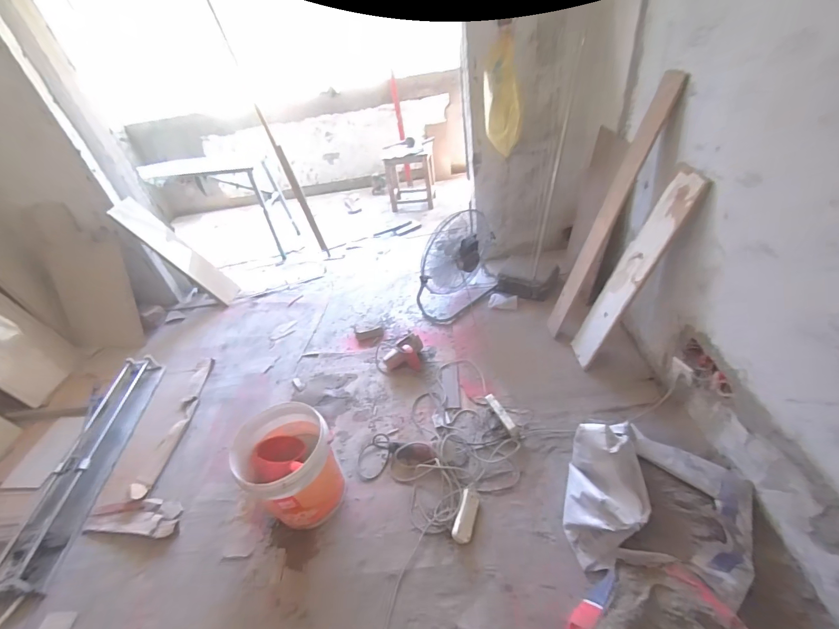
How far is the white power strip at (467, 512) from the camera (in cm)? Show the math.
Edges: (473, 488), (459, 544)
True size ≈ 19.4 cm
Apparent size = sqrt((473 - 459)^2 + (544 - 488)^2) = 58 px
Focal length ≈ 390 px
Distance = focal length * true size / apparent size = 390 * 19.4 / 58 = 130.4 cm
